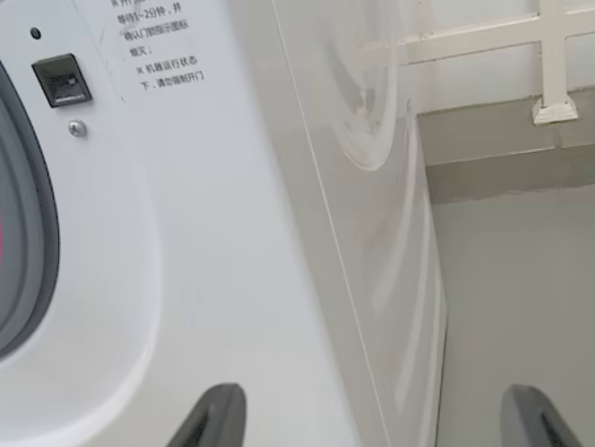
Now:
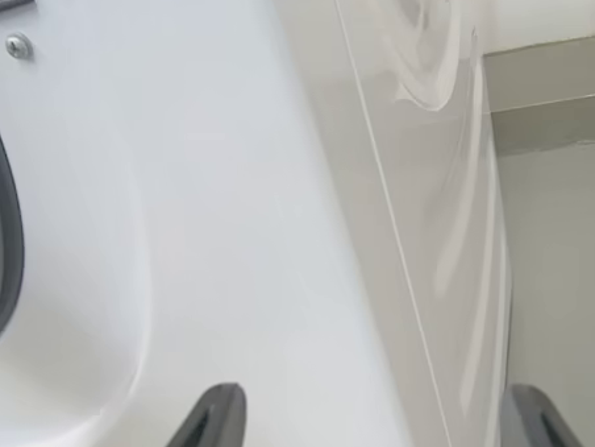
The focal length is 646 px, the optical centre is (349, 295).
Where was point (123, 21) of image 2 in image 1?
[159, 120]
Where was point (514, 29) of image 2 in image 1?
[451, 91]
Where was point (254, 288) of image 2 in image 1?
[238, 300]
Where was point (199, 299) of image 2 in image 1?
[197, 309]
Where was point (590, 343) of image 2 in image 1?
[513, 364]
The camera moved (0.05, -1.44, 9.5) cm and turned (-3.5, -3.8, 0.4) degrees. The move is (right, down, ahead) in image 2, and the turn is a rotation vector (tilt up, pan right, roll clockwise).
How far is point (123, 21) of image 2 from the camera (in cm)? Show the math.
Same point in image 1: (159, 120)
Lens distortion: small
With the camera's turn undone = (159, 120) rotated by (3.5, 3.8, -0.4) degrees = (200, 82)
Disparity in x = 200 - 123 = 77 px
Pixels from centre = 200 - 349 = -149 px
Depth = (focal length × move right - pixels from centre × move ahead) / disparity = (646 × 0.05 - (-149) × 9.5) / 77 = (32.3 - (-1415.5)) / 77 = 1447.8 / 77 = 18.8 cm
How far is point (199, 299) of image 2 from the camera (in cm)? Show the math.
Same point in image 1: (197, 309)
Lens distortion: small
With the camera's turn undone = (197, 309) rotated by (3.5, 3.8, -0.4) degrees = (241, 270)
Disparity in x = 241 - 199 = 42 px
Pixels from centre = 241 - 349 = -108 px
Depth = (focal length × move right - pixels from centre × move ahead) / disparity = (646 × 0.05 - (-108) × 9.5) / 42 = (32.3 - (-1026)) / 42 = 1058.3 / 42 = 25.2 cm
